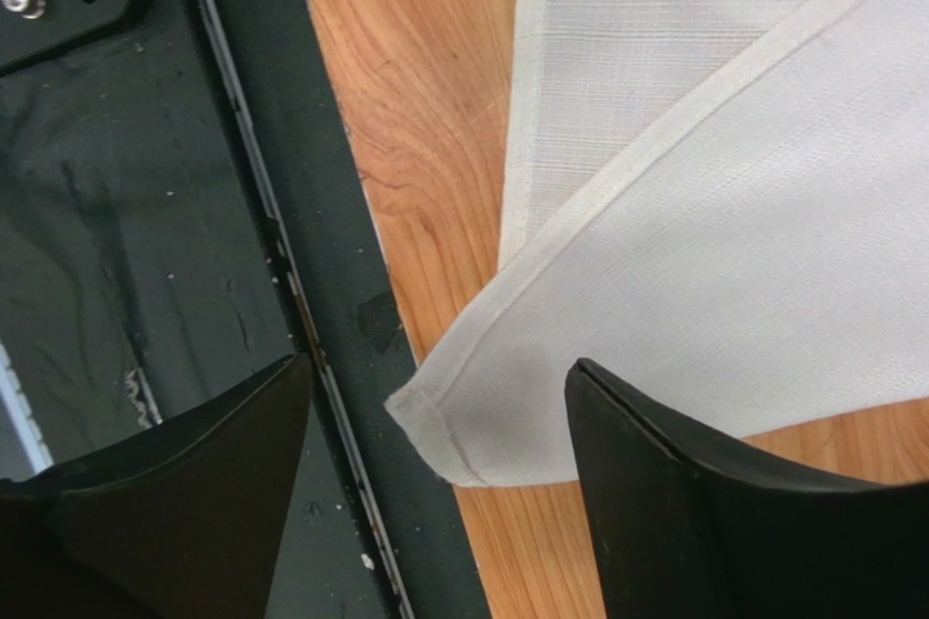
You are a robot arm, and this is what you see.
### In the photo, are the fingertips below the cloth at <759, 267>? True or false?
True

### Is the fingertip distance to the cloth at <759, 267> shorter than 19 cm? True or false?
True

